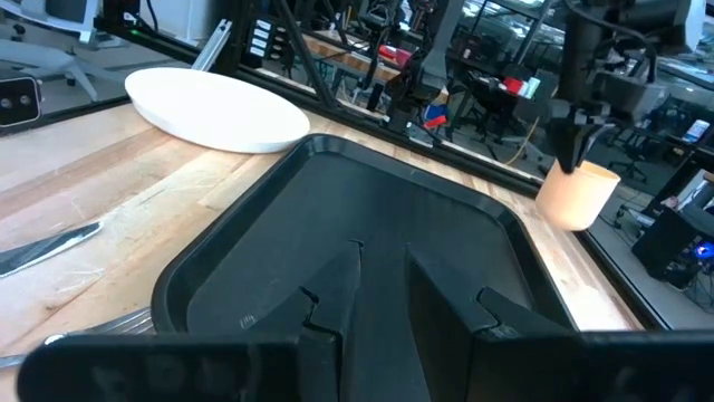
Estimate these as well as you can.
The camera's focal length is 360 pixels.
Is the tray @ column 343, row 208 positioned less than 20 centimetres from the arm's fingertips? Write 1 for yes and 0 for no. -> 0
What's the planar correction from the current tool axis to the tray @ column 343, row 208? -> left 2.7 centimetres / down 10.5 centimetres
